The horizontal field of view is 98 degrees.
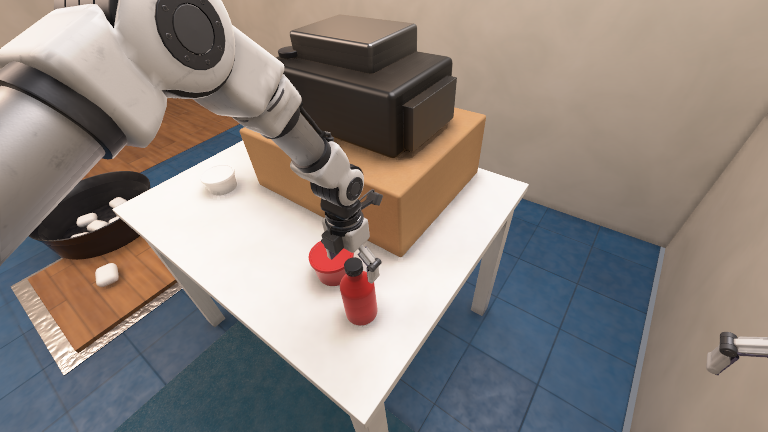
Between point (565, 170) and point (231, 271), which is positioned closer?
point (231, 271)

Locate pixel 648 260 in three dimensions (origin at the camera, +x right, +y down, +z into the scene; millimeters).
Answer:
(1396, 235, 1782)

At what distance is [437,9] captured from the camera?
6.028 feet

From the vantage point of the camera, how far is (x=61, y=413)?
4.529 ft

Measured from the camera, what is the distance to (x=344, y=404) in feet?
2.166

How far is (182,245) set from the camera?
39.75 inches

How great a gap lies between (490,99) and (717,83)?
0.946m

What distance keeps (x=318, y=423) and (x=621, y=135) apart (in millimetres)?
1878

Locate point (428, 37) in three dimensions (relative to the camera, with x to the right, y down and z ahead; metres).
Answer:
(0.258, -1.036, 1.959)

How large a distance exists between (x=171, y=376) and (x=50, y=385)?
0.528 metres

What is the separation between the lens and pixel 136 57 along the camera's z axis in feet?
0.742

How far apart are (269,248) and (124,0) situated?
81.8 centimetres

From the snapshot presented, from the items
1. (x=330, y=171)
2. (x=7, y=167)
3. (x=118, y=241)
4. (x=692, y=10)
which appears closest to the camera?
(x=7, y=167)

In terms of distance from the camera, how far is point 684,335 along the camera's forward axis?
3.752 ft

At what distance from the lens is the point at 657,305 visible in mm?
1544

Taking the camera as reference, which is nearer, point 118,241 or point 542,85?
point 542,85

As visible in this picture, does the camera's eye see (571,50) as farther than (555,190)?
No

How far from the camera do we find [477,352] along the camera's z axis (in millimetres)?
1471

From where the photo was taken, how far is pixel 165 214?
112.2 cm

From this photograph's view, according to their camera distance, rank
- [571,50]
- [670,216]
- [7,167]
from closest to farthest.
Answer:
[7,167] < [571,50] < [670,216]

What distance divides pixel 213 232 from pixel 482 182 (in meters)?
0.886

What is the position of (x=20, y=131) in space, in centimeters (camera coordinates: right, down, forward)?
(-20.8, -4.8, 19.3)

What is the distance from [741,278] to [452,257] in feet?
2.727
